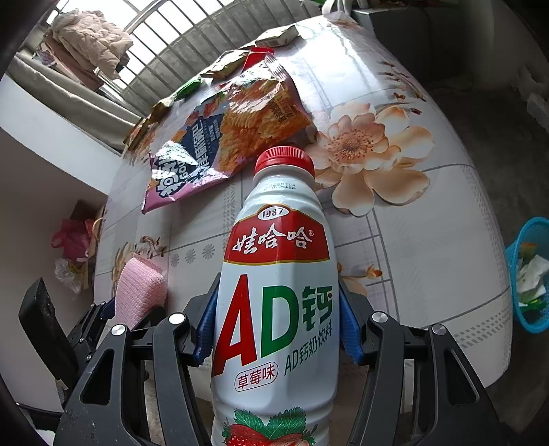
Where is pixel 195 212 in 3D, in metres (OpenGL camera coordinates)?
(-0.082, 0.014, -0.193)

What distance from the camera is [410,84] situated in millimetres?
146

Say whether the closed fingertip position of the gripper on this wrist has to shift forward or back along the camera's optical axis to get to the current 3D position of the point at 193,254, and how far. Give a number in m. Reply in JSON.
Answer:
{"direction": "forward", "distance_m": 0.045}

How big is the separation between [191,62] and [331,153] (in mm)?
2169

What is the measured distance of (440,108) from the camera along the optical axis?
4.94 inches

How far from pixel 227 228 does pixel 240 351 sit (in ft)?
0.37

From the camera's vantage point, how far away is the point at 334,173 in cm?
14.4

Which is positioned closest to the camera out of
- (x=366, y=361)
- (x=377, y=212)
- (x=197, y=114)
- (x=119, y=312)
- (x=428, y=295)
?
(x=366, y=361)

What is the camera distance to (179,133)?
24.3 cm

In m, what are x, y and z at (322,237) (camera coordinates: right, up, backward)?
(0.019, -0.005, -0.096)

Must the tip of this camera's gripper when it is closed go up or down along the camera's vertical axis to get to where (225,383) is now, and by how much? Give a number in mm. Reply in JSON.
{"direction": "down", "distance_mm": 25}

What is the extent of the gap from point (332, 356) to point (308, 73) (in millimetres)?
279

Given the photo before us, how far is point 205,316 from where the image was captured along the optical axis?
7.9 centimetres

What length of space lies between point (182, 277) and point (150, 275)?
3.0 centimetres

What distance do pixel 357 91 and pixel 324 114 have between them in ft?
0.15

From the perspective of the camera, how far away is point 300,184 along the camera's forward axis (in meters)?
0.11

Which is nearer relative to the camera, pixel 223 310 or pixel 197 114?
pixel 223 310

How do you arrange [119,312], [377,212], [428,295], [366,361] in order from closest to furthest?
[366,361] → [428,295] → [377,212] → [119,312]

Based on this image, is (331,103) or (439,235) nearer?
(439,235)

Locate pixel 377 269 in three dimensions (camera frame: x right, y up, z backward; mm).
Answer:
(56, -25, -110)

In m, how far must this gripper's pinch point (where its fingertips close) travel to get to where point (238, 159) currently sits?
0.11

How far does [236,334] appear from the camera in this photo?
0.07 meters

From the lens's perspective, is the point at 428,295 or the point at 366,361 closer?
the point at 366,361

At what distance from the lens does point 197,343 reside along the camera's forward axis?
6.8 cm

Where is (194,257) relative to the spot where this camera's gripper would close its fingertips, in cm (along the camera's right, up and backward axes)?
(-7.6, 0.9, -4.2)

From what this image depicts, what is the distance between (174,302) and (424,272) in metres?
0.19

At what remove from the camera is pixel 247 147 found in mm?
173
